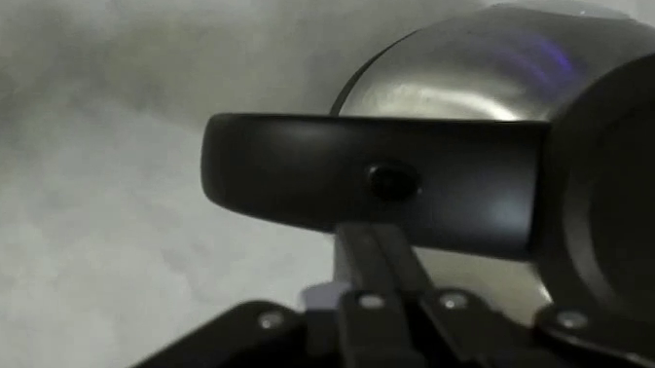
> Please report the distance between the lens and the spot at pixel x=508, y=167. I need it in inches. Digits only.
8.4
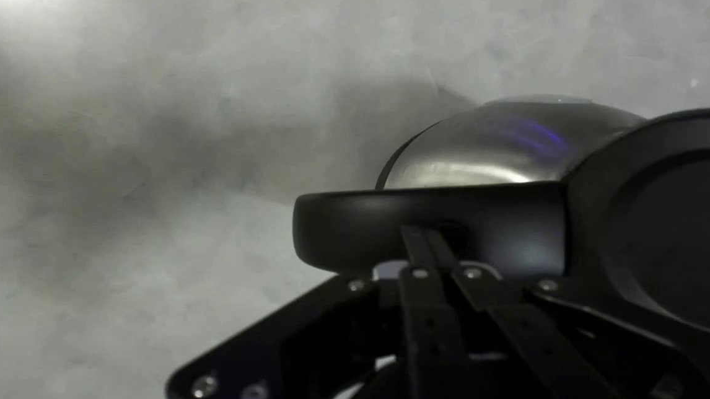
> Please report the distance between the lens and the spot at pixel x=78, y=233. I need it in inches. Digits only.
14.6
